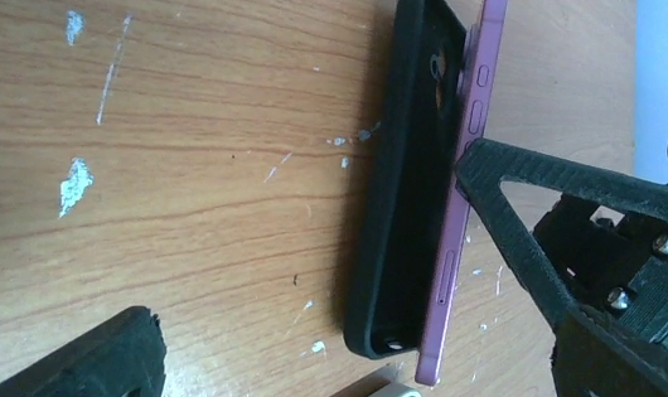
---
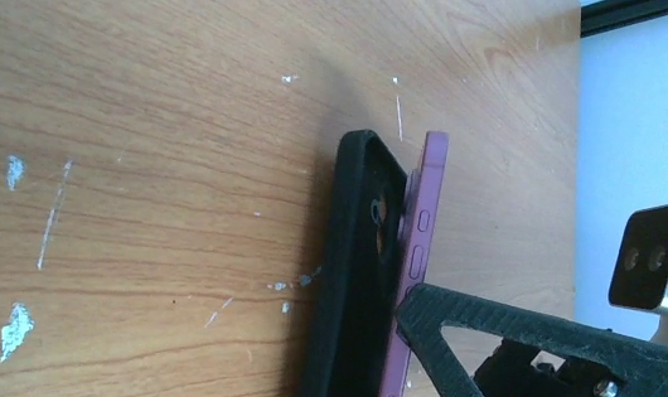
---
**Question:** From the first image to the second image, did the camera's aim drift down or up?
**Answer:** Up

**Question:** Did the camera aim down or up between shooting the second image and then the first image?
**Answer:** Down

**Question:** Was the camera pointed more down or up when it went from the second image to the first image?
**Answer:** Down

